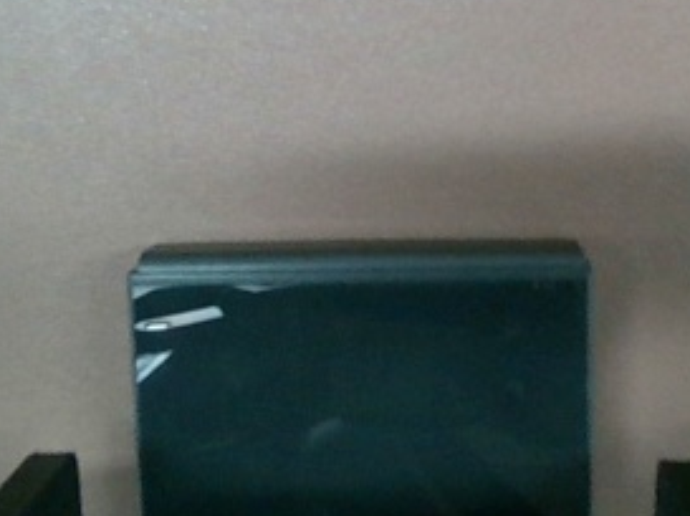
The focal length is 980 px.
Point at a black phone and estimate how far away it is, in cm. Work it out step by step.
Pixel: (360, 365)
Opposite edges: (142, 486), (590, 486)
Apparent span = 590 − 142 = 448 px
True span ≈ 7.1 cm
Distance = focal length × true span / apparent span = 980 × 7.1 / 448 = 15.5 cm
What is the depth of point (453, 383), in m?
0.153
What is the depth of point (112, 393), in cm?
17.0
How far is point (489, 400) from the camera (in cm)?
15.4
